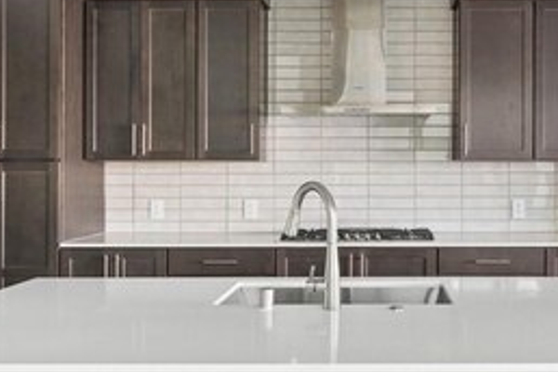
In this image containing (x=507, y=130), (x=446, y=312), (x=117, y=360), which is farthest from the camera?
(x=507, y=130)

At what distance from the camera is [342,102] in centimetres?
488

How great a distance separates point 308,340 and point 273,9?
10.8 ft

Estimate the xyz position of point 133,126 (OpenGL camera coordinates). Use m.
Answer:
(-0.73, 0.30, -4.96)

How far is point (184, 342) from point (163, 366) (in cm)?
20

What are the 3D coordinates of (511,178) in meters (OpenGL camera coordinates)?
(1.27, 0.04, -5.12)

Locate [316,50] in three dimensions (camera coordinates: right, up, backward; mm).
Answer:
(209, 734, -5187)

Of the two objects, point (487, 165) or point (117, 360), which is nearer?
point (117, 360)

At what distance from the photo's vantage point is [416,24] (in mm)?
5129

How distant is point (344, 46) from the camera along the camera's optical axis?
4904 millimetres

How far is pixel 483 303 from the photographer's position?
264 cm

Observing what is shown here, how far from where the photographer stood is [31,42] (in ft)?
15.4

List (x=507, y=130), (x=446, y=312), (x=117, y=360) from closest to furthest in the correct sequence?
(x=117, y=360) → (x=446, y=312) → (x=507, y=130)

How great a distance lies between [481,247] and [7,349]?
282 cm

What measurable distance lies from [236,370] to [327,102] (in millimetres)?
3238

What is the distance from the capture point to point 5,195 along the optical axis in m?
4.73

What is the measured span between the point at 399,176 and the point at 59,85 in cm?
183

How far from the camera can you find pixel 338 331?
2.26 m

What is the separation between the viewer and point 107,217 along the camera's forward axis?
5.41 meters

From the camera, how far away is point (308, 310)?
2.59m

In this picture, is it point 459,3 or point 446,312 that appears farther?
point 459,3

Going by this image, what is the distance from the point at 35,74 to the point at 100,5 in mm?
523

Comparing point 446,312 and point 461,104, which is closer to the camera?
point 446,312
